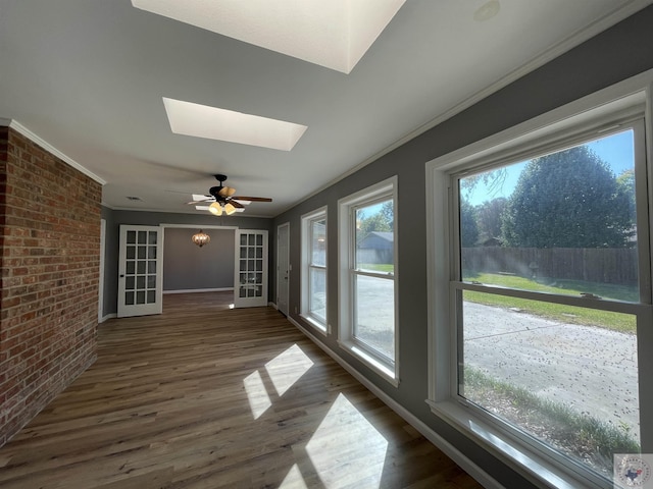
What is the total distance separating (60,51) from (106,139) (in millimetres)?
1166

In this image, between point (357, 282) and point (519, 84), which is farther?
point (357, 282)

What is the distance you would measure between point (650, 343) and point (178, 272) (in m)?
10.3

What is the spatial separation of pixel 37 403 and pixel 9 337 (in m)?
0.77

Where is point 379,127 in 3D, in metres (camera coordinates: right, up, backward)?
(0.41, 0.92, -2.07)

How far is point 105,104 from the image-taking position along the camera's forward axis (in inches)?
67.6

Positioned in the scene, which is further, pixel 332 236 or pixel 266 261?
pixel 266 261

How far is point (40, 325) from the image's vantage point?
7.58 feet

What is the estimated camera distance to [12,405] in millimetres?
1998

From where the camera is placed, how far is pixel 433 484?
5.29ft

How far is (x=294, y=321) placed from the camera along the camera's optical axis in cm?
524

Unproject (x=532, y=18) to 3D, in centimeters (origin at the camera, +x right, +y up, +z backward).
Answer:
(86, 94, -109)

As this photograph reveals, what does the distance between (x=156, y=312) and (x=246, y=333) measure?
2.79 meters

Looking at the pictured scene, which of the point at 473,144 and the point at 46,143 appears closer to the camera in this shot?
the point at 473,144

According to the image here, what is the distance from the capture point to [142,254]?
5.89 metres

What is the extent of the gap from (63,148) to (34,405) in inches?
89.6

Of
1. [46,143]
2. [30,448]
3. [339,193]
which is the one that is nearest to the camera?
[30,448]

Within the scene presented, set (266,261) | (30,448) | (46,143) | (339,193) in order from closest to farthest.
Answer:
(30,448)
(46,143)
(339,193)
(266,261)

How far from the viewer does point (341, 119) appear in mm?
1919

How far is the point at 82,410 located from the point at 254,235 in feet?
16.0

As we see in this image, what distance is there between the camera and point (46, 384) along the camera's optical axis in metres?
2.39

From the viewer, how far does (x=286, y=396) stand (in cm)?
258

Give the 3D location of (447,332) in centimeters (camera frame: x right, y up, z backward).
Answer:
(89, -65, -194)
